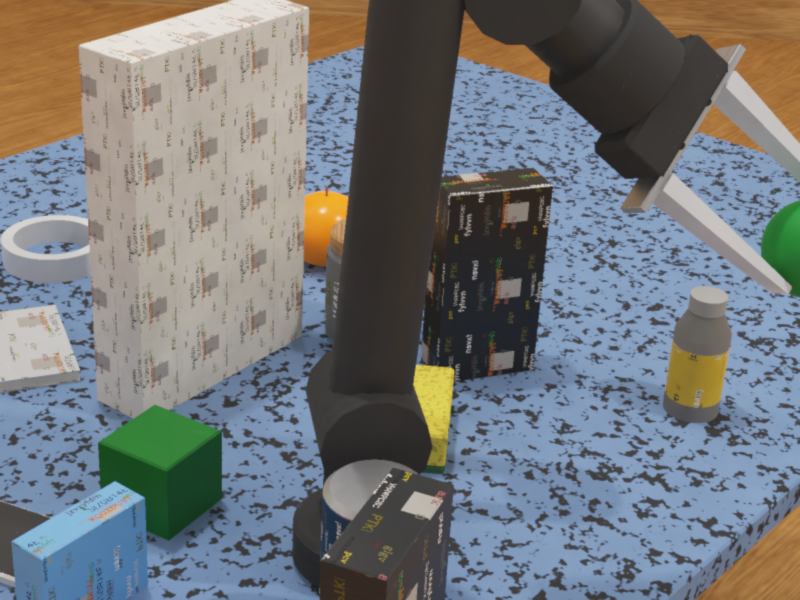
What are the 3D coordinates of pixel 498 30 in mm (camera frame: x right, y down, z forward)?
(56, -154, 844)

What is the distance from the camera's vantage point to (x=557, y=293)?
1.401 metres

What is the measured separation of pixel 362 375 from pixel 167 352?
0.279 meters

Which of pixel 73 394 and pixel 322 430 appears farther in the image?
pixel 73 394

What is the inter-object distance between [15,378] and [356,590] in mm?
550

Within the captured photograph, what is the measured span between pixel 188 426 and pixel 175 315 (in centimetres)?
12.8

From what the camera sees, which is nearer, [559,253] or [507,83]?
[559,253]

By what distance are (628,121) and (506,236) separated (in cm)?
32.0

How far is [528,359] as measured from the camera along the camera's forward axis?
4.143 ft

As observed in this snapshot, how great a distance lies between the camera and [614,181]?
1650mm

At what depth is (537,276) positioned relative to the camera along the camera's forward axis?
48.25 inches

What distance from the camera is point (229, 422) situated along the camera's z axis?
1.174 metres

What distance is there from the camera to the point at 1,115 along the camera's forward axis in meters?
3.684

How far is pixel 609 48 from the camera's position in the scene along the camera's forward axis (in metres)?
0.864

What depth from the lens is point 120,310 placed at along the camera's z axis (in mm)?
1132

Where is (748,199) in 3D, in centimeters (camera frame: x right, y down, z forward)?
(38.4, -11.1, 162.4)
